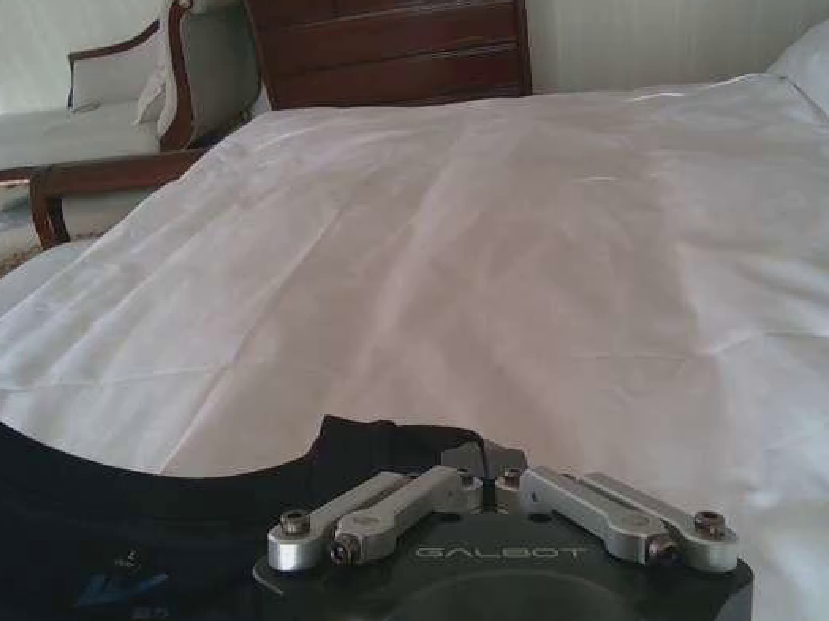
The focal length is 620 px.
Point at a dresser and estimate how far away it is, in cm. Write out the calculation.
Location: (391, 21)
Edges: (253, 34), (524, 11)
Size in pixels = √((524 - 253)² + (34 - 11)²) = 272 px
Actual size ≈ 111.8 cm
Distance from the camera = focal length × actual size / size in pixels = 620 × 111.8 / 272 = 254.8 cm
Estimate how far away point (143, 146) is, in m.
2.60
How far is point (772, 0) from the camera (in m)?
2.68
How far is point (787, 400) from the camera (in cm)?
39.2
